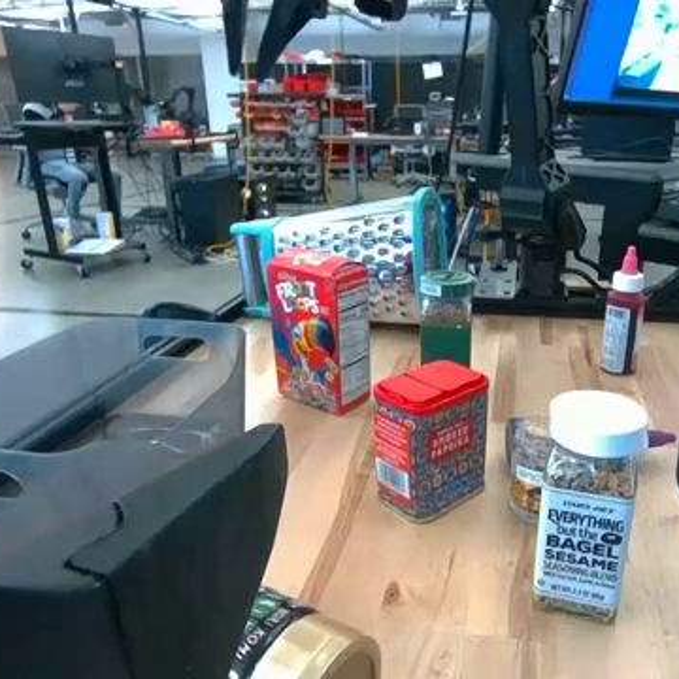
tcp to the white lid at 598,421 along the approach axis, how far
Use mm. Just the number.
172
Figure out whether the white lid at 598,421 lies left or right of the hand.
right
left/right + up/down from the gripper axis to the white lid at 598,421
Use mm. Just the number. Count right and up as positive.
72, -82
